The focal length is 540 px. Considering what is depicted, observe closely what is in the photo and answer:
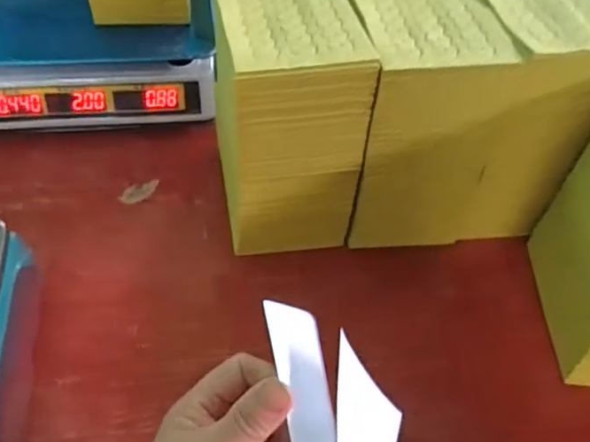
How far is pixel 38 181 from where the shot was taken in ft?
2.002

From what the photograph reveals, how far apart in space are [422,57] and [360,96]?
57mm

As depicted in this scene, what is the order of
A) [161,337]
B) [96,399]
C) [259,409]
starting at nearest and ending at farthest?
[259,409] → [96,399] → [161,337]

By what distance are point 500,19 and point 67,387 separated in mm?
493

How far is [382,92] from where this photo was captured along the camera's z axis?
1.480 ft

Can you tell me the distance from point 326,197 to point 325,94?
0.116 m

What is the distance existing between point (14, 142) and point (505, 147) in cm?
54.6

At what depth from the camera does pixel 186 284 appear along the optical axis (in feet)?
1.757

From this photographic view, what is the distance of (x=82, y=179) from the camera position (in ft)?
2.028

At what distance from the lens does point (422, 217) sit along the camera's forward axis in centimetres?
57.3

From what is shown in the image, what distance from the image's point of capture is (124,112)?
0.635 metres

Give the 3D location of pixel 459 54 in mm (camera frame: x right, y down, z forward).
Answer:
(134, -137, 450)

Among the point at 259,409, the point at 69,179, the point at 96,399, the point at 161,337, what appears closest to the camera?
the point at 259,409

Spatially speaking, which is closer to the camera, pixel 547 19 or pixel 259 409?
pixel 259 409

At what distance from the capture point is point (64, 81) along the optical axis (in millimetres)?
607

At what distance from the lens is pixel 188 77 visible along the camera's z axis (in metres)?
0.626

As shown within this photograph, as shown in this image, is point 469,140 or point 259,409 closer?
point 259,409

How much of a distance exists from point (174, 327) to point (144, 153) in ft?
0.806

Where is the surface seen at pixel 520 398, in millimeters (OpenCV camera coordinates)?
(201, 158, 491)

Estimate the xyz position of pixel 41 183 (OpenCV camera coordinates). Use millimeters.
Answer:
(-296, -43, 609)

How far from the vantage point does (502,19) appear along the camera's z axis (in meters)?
0.484

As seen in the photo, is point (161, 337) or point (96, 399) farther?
point (161, 337)

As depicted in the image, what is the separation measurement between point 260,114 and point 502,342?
0.318 m
